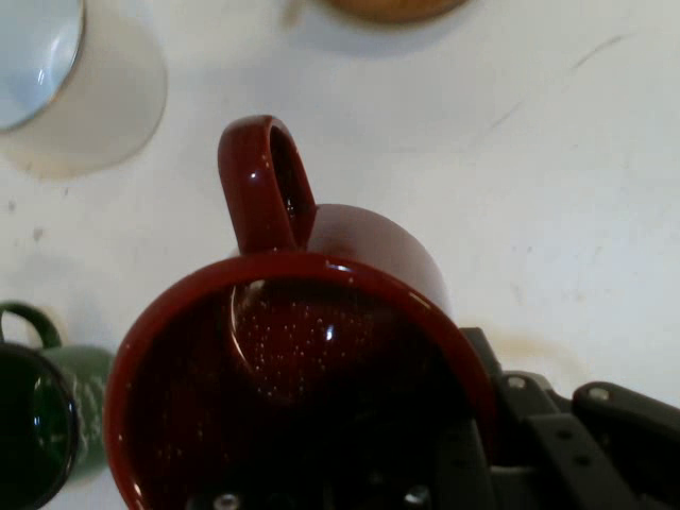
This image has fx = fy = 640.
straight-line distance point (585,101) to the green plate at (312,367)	Not found
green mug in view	Y
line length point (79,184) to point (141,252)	6.2 centimeters
